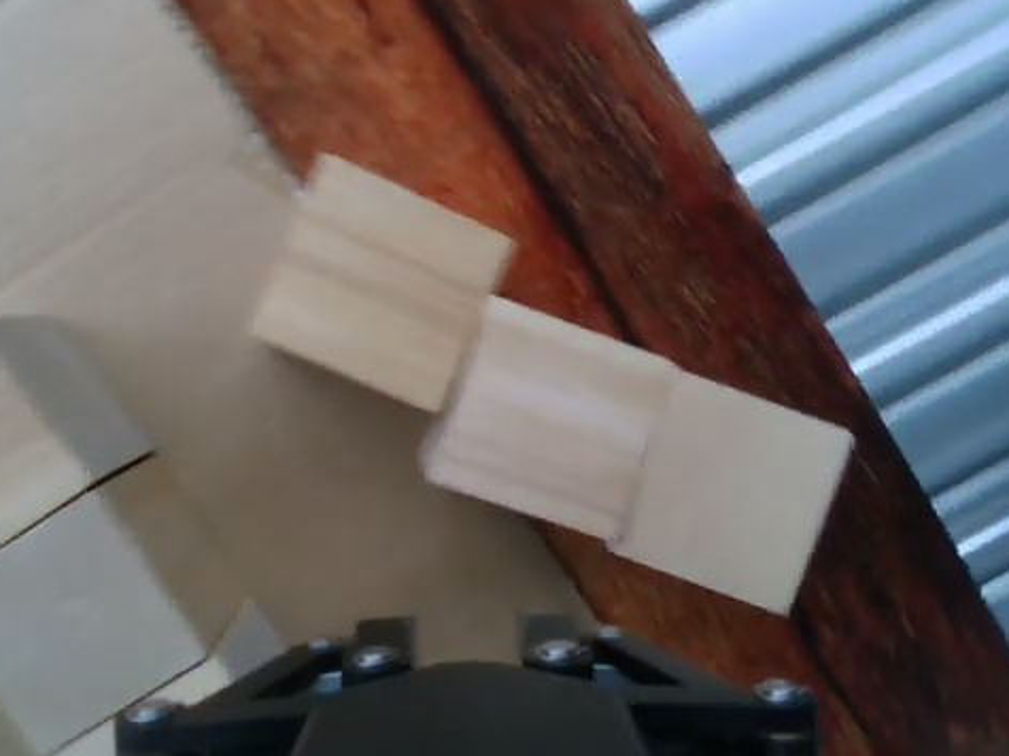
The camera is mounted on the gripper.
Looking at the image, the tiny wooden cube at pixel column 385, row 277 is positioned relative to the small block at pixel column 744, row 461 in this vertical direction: up.
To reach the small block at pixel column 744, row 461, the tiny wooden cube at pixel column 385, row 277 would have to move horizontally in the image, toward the right.
